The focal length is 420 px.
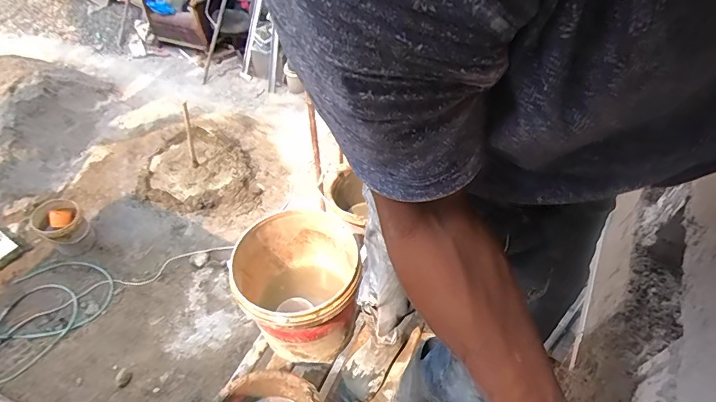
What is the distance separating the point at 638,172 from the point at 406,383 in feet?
2.390

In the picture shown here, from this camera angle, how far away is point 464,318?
314 mm

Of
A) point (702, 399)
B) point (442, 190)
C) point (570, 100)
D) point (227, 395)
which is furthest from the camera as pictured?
point (227, 395)

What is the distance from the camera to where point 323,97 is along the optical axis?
210mm

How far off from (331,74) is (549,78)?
0.089 meters

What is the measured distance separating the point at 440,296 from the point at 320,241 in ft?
2.894

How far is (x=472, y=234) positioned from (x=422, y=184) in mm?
88

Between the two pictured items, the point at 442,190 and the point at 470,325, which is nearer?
the point at 442,190

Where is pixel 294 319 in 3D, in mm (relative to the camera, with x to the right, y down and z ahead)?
(-137, 261, 913)

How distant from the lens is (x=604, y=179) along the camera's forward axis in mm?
292

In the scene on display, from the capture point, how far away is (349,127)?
0.723 feet

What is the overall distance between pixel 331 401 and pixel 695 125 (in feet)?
3.644

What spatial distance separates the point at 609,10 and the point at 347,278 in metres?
1.198

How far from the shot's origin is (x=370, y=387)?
1107 millimetres

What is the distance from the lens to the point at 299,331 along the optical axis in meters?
0.965

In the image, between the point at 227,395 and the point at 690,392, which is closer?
the point at 690,392

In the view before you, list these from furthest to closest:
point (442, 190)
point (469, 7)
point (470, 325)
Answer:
point (470, 325) → point (442, 190) → point (469, 7)

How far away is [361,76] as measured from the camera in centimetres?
17.2

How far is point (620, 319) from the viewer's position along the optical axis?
0.639 meters

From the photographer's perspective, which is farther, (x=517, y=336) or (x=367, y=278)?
(x=367, y=278)

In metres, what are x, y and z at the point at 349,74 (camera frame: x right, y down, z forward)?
(-0.003, -0.051, 0.172)

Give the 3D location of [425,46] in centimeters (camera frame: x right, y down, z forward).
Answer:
(2.5, -5.5, 15.0)

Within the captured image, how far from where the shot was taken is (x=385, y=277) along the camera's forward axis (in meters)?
0.652
